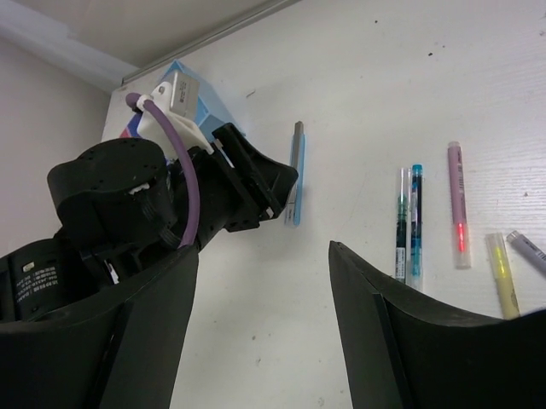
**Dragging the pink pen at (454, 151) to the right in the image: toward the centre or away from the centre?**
Away from the centre

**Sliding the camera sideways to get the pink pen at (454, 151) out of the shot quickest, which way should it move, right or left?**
Left

